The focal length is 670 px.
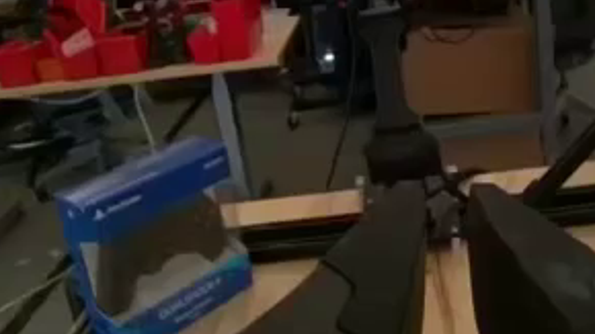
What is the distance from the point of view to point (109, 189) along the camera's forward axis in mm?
714

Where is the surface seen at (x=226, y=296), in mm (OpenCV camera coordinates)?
(-80, 151, 827)

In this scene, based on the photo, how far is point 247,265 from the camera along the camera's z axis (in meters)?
0.85

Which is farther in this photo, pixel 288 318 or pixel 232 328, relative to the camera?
pixel 232 328

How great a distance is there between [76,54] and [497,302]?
7.667ft

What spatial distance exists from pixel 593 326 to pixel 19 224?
137.13 inches

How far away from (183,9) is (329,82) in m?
1.89

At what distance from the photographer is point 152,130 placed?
392.5cm

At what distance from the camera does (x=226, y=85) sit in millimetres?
2572

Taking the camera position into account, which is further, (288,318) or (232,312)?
(232,312)

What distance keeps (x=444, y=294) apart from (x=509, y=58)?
191.9 cm

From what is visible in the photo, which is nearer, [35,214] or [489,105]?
[489,105]

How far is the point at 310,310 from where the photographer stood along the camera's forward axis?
0.07 m

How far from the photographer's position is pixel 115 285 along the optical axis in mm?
753

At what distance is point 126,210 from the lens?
71.8cm

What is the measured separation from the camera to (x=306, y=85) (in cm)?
424.3

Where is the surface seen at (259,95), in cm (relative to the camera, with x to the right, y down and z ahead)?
(-23.6, -48.1, 445.7)

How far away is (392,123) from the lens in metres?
0.82

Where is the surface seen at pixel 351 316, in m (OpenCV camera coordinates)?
(0.005, 0.014, 0.064)

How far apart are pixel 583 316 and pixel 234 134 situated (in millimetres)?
2700

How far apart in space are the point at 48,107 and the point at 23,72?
134.5 cm

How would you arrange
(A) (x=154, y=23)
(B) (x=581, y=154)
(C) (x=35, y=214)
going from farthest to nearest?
1. (C) (x=35, y=214)
2. (A) (x=154, y=23)
3. (B) (x=581, y=154)

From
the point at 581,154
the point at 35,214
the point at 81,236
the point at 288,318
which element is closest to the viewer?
the point at 288,318
